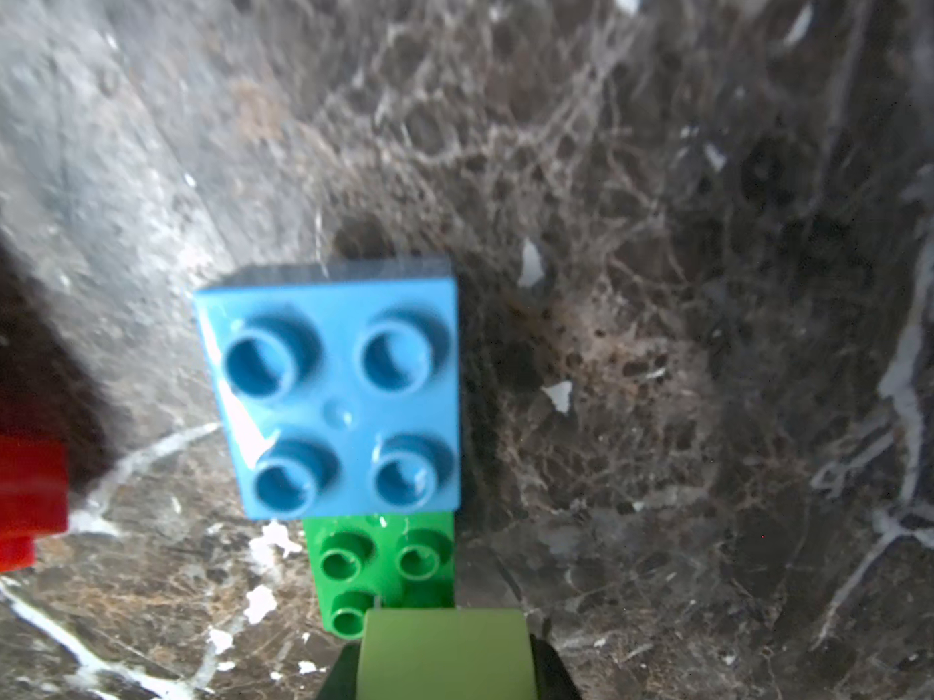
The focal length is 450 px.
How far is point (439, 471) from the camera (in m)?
0.063
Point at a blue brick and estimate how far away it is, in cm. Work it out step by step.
Pixel: (335, 352)
Edges: (217, 395), (458, 384)
Size in the image = sqrt((458 - 217)^2 + (395 - 384)^2) = 241 px
Actual size ≈ 3.1 cm
Depth = focal length * actual size / size in the image = 450 * 3.1 / 241 = 5.8 cm
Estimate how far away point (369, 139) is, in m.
0.080
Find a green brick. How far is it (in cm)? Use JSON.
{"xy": [446, 689], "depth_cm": 7.7}
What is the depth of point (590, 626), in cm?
13.7
